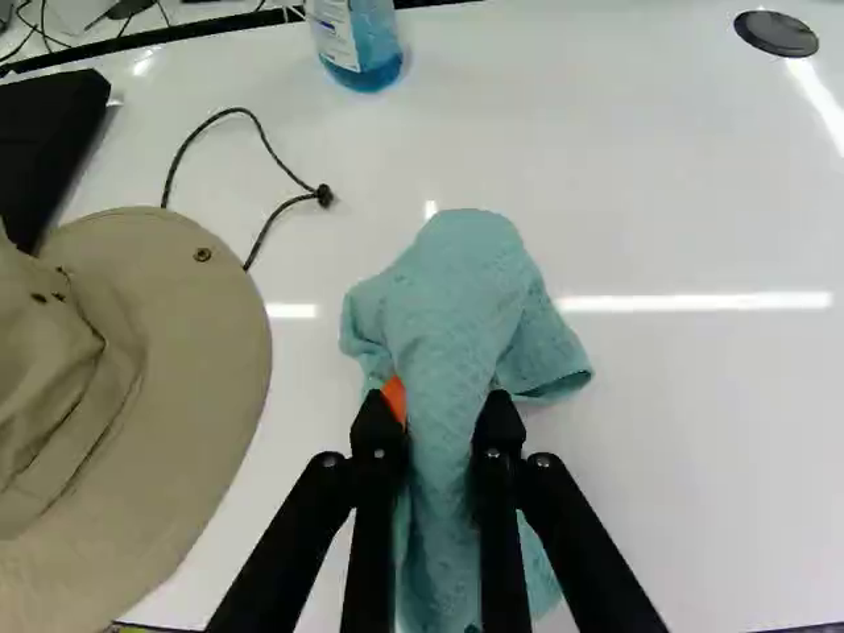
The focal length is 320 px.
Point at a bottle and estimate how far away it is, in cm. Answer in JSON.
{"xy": [356, 36], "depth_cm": 27.6}
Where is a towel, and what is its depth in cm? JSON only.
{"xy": [458, 319], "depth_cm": 11.8}
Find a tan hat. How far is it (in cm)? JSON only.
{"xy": [136, 330], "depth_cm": 22.0}
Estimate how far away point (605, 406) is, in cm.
19.3
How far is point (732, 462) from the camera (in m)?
0.175
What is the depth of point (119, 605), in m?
0.158
